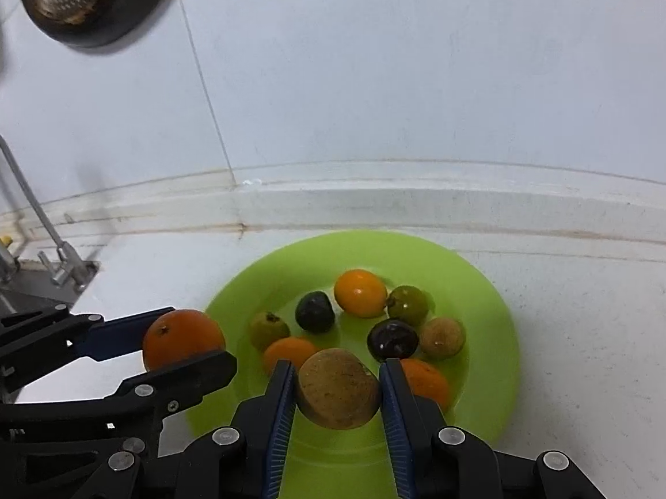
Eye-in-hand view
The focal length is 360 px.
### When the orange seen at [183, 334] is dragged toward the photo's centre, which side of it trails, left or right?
left

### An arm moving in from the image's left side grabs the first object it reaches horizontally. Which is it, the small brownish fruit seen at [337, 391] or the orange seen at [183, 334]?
the orange

